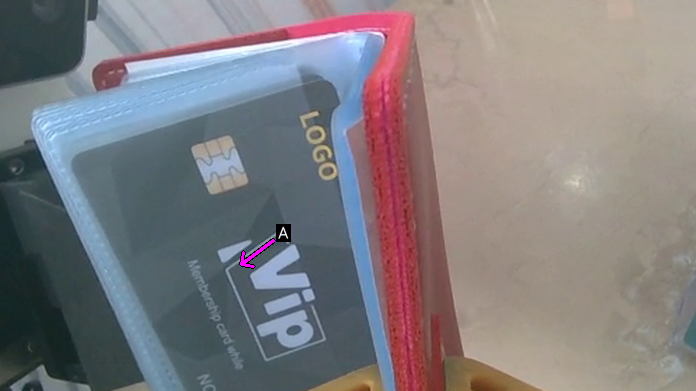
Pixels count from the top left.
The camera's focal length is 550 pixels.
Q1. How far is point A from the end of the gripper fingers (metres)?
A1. Point A is located 0.049 metres from the end effector's fingertips.

